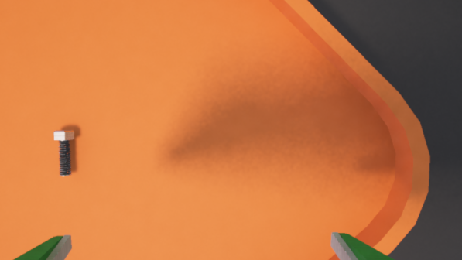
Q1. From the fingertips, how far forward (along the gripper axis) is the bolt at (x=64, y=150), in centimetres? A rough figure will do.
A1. 7

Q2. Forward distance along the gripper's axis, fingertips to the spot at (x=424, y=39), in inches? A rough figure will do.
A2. 2

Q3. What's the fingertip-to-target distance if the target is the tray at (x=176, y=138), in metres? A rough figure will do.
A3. 0.07

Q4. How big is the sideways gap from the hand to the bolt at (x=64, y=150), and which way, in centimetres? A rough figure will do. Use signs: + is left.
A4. 7

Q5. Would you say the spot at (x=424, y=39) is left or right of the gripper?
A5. right

